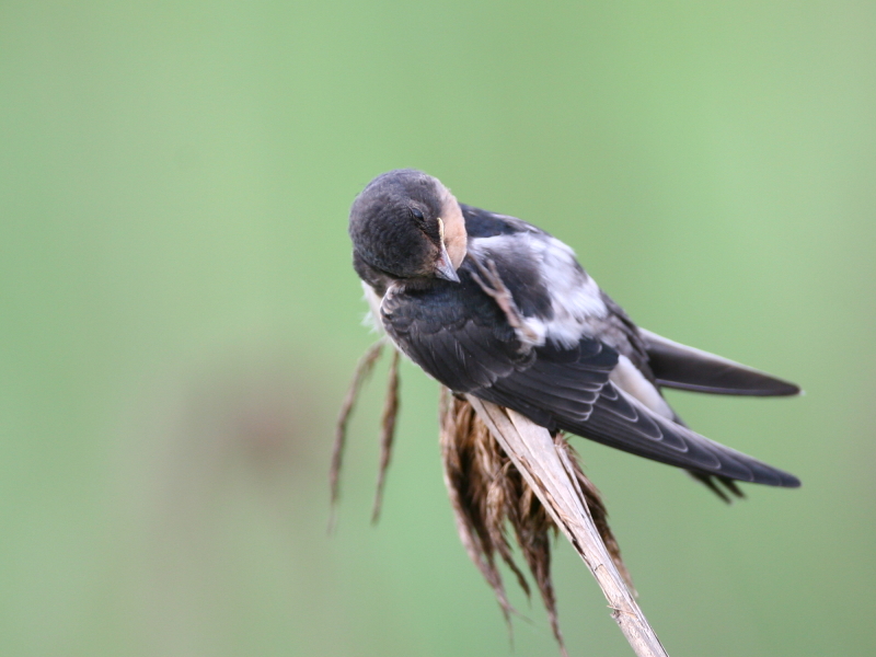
### How far is the barn swallow from me, looking through this camera? Tell me briefly.
From the viewpoint of this photo, the barn swallow is 25.5 cm away.

